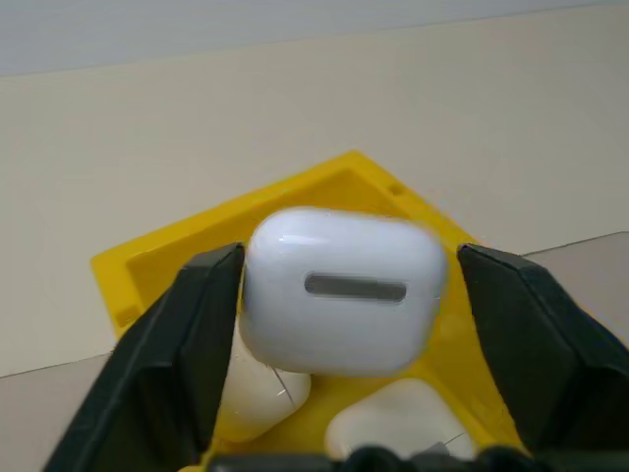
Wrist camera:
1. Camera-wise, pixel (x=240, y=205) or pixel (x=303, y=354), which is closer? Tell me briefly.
Should be pixel (x=303, y=354).
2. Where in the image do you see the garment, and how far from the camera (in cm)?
I can't spot any garment.
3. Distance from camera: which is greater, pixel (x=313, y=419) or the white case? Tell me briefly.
Pixel (x=313, y=419) is further.
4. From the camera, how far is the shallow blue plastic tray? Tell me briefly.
There isn't a shallow blue plastic tray in this view.
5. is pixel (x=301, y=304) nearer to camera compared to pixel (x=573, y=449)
no
